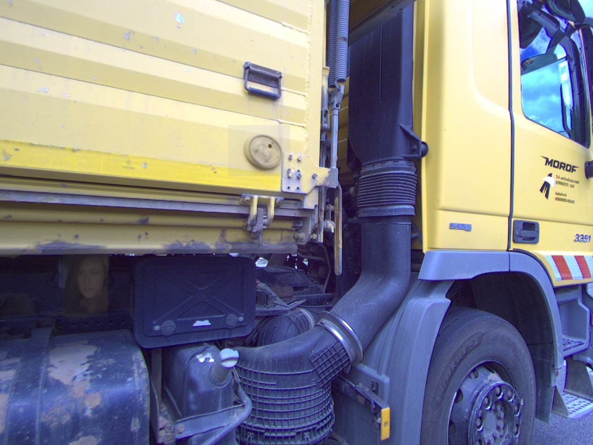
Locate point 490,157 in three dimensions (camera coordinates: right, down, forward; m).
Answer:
(0.89, -0.29, 1.67)

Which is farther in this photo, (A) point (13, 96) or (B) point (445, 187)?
(B) point (445, 187)

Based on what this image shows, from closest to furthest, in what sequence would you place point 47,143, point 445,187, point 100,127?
point 47,143 < point 100,127 < point 445,187

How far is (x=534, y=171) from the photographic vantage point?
2.02m

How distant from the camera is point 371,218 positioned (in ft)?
5.56

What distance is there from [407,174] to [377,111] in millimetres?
347

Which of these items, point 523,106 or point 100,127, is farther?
point 523,106

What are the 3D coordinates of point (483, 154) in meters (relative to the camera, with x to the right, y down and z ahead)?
(0.81, -0.28, 1.59)

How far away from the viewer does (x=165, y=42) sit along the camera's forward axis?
1023 mm

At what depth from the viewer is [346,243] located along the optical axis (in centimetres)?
206

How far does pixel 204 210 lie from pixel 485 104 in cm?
132

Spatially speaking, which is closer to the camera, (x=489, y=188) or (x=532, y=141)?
(x=489, y=188)

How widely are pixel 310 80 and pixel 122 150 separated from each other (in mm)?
683

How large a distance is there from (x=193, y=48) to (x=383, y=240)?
113 centimetres

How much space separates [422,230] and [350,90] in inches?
32.4

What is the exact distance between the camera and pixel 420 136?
5.38 feet

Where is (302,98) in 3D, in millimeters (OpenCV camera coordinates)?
(21, -397, 1224)

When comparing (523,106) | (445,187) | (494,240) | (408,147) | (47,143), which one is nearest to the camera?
(47,143)

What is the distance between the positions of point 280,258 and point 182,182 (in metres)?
1.91

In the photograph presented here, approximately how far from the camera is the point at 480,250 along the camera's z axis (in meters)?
1.73

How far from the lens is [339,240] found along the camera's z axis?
7.03ft

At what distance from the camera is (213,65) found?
1.14 metres

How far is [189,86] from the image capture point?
1.11 metres
